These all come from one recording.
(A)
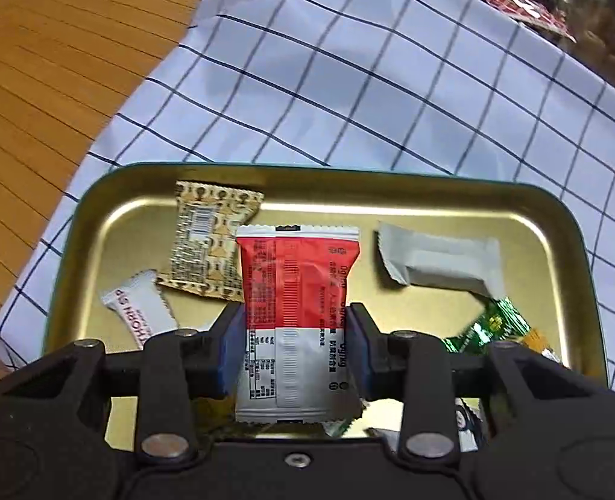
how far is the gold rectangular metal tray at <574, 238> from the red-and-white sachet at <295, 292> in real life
7.9in
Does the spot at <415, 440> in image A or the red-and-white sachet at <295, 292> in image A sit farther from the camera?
The red-and-white sachet at <295, 292> in image A
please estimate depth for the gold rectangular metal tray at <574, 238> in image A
9.8in
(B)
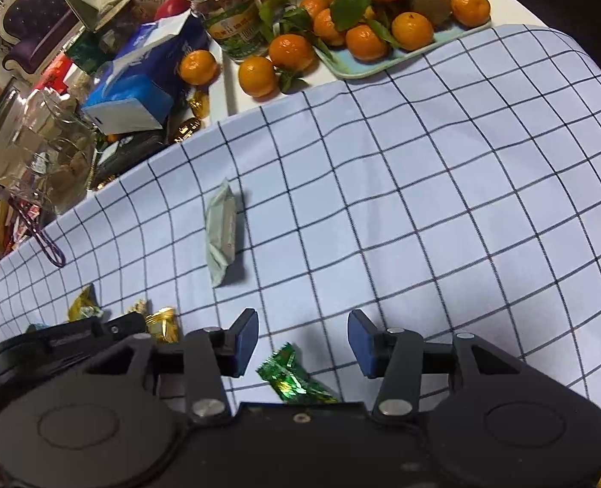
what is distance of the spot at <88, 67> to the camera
14.2in
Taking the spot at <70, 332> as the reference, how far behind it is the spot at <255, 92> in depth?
6.0in
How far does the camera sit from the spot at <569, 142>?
7.0in
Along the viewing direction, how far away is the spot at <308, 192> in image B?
9.8in
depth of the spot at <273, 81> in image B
11.1in
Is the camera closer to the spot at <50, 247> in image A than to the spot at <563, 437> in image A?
Nope
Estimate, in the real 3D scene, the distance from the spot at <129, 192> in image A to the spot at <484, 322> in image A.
8.8in
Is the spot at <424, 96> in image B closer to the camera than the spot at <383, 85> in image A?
Yep
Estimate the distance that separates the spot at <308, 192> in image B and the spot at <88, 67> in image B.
16.8in
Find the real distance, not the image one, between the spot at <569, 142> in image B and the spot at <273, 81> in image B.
10.8in
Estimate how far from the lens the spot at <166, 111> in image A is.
11.7in
